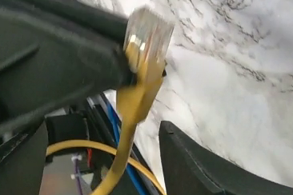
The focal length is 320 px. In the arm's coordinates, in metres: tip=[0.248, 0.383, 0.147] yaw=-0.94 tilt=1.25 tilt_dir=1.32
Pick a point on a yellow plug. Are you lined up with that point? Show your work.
Yellow plug: at (146, 40)
Going straight down, the gripper lands at: (279, 109)
Gap right in the image ≈ 0.058 m (measured in the arm's xy plane; from this camera angle, the point appears left of the landing spot)
Gap up in the image ≈ 0.036 m
Image right, in the arm's axes = (cos(yaw), sin(yaw)) = (cos(-0.94), sin(-0.94)) = (0.590, -0.808)
Image up, in the arm's axes = (-sin(yaw), cos(yaw)) = (0.808, 0.590)
Move = gap right × image right + gap up × image up = 0.058 × (0.590, -0.808) + 0.036 × (0.808, 0.590) = (0.063, -0.026) m
Goal = tip + move = (0.248, 0.383) + (0.063, -0.026) = (0.311, 0.357) m
Length of the move = √(0.063² + (-0.026)²) = 0.068 m
Lined up (within 0.02 m)? 0.068 ≥ 0.02, so no
